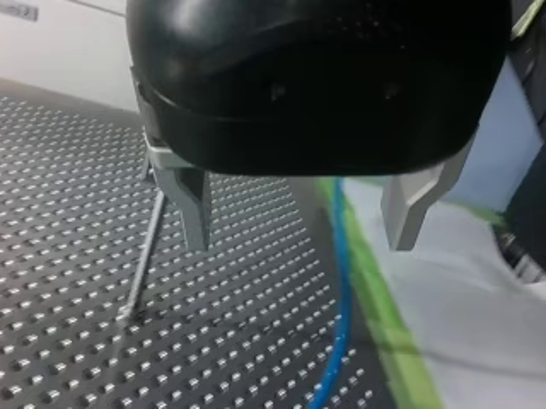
<question>In three-dimensional space, how far apart are the spot at pixel (x=2, y=128) and the spot at pixel (x=336, y=246)? Measure in centimetres. Use a full sentence.</question>
<answer>The Euclidean distance from the spot at pixel (x=2, y=128) to the spot at pixel (x=336, y=246) measures 37.3 cm.</answer>
<question>I'd like the distance from the camera to the spot at pixel (x=357, y=387). Measure in centimetres. Use a full sentence.</question>
<answer>From the viewpoint of this photo, the spot at pixel (x=357, y=387) is 37.5 cm away.</answer>
<question>Find the depth of the spot at pixel (x=336, y=246). Measure in centimetres. Use a full sentence.</question>
<answer>The scene depth at the spot at pixel (x=336, y=246) is 55.9 cm.</answer>
